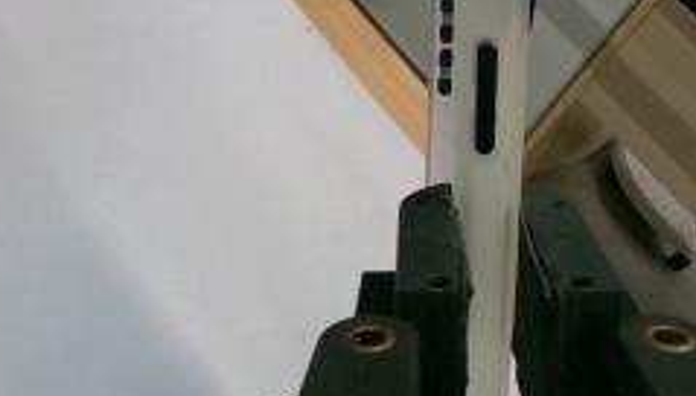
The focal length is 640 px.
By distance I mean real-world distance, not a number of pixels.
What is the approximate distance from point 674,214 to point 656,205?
0.061 meters

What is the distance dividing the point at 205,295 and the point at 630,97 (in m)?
1.249

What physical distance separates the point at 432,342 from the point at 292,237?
9.68 inches

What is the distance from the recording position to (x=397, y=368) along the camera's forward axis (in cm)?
6.5

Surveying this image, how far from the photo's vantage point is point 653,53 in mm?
1238

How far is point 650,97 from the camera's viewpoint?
49.70 inches

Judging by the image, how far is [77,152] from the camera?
29.8 centimetres

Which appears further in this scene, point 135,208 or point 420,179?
point 420,179

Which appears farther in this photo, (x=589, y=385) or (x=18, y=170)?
(x=18, y=170)

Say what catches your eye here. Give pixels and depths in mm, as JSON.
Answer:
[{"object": "case", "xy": [479, 42], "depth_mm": 71}]

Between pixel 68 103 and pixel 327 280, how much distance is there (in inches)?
5.79

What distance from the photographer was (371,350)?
2.69 inches

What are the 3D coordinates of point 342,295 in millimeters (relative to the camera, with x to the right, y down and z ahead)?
(-2, 47, 306)

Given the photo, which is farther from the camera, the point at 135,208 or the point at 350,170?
the point at 350,170

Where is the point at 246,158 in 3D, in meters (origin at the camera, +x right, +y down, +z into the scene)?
(-0.052, -0.021, 0.342)

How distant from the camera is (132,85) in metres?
0.342

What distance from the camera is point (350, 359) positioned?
67 mm

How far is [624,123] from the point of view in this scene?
131.9 centimetres
